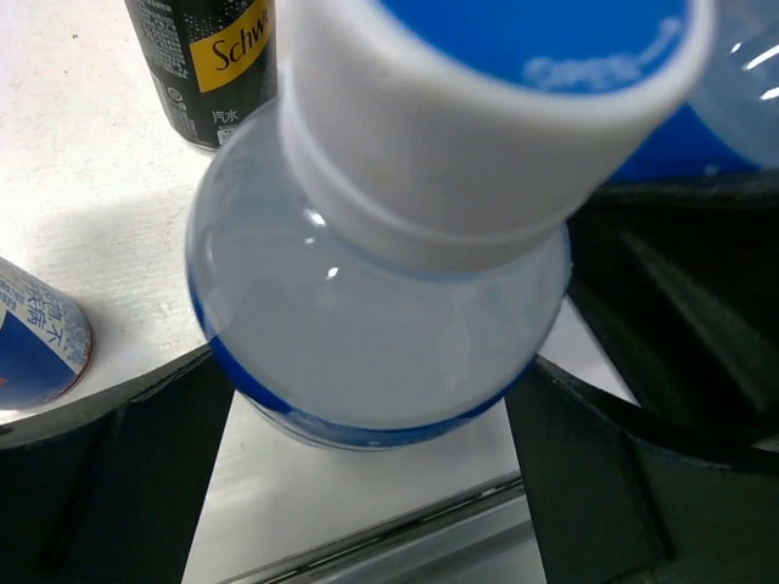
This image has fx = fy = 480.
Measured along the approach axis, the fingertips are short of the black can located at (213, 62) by 0.107 metres.
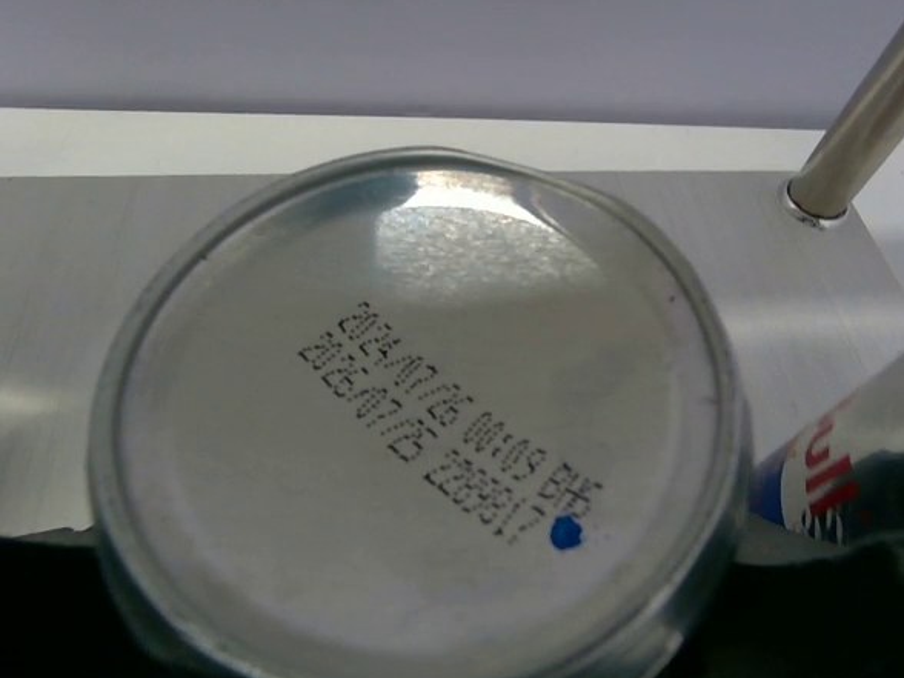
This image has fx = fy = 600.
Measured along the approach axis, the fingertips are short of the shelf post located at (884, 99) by 0.125 metres.
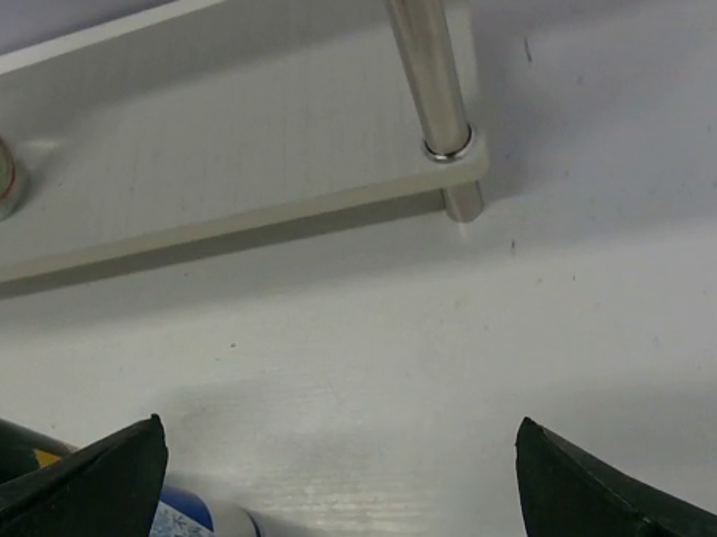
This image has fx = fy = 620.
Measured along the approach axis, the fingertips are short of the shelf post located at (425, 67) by 0.210 metres.
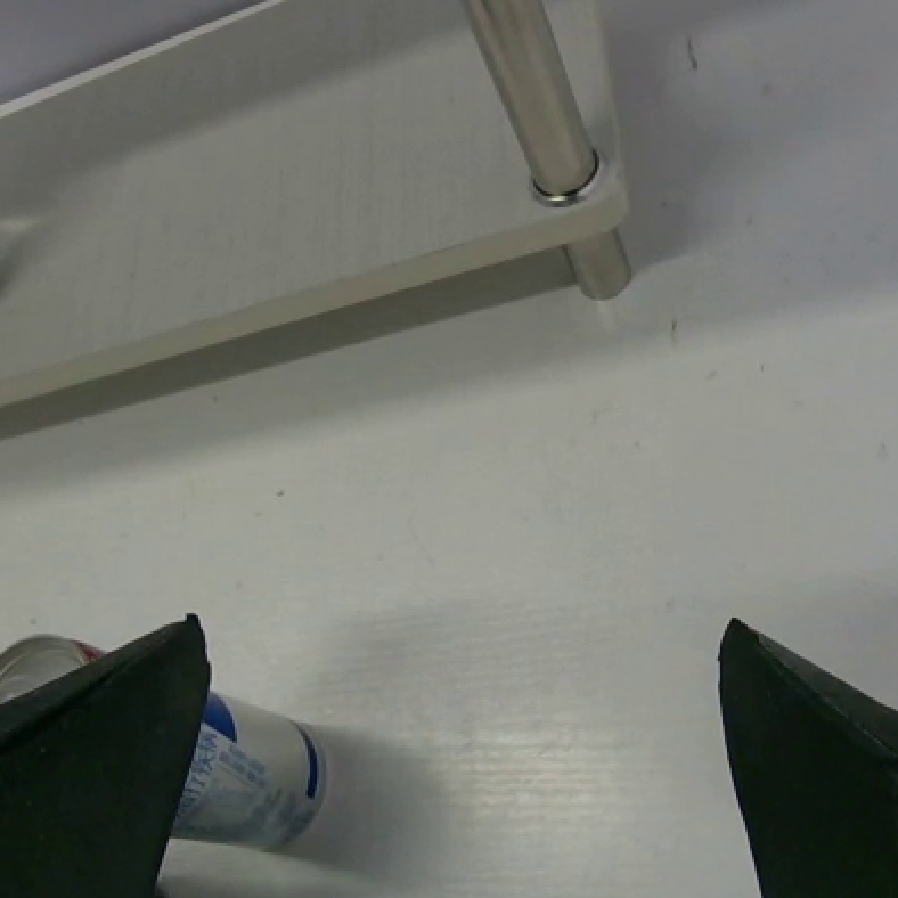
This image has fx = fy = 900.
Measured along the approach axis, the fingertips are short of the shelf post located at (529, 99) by 0.231 metres.
